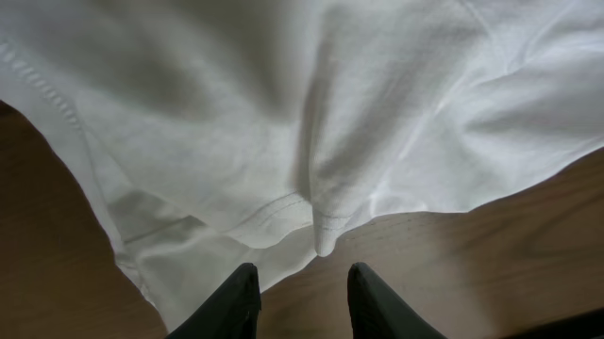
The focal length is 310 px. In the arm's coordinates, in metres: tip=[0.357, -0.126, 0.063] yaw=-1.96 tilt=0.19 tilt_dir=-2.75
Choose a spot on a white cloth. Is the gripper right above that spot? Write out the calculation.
White cloth: pixel (248, 121)
Going straight down, the gripper lands at: (281, 151)
Offset right in the image ~ -0.016 m
Offset up in the image ~ 0.017 m
Image right, in the arm's axes = (cos(yaw), sin(yaw)) = (cos(-1.96), sin(-1.96)) = (-0.379, -0.925)
Image up, in the arm's axes = (-sin(yaw), cos(yaw)) = (0.925, -0.379)
Move = offset right * image right + offset up * image up = -0.016 * (-0.379, -0.925) + 0.017 * (0.925, -0.379) = (0.022, 0.008) m
Target = tip + move = (0.357, -0.126) + (0.022, 0.008) = (0.379, -0.118) m
Distance to move = sqrt(0.022**2 + 0.008**2) = 0.023 m
Lined up (within 0.02 m)? 0.023 >= 0.02, so no
